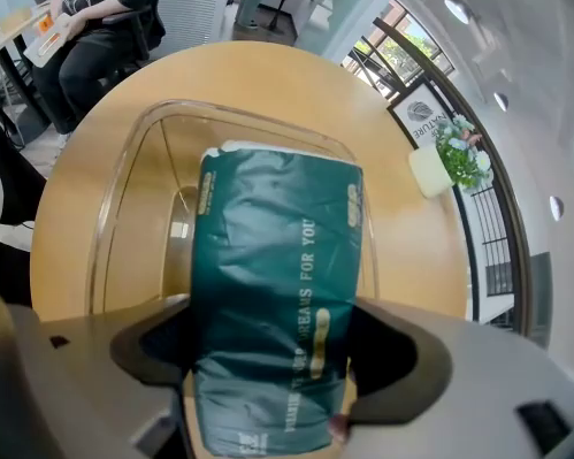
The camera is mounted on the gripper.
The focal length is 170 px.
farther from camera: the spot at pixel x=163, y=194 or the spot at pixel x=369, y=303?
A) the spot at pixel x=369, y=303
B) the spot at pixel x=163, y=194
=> B
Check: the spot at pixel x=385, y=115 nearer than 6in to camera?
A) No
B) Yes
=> A
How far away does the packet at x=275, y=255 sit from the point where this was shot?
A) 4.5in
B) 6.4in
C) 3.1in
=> C
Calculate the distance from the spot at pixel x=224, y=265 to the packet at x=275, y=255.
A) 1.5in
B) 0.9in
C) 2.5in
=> B
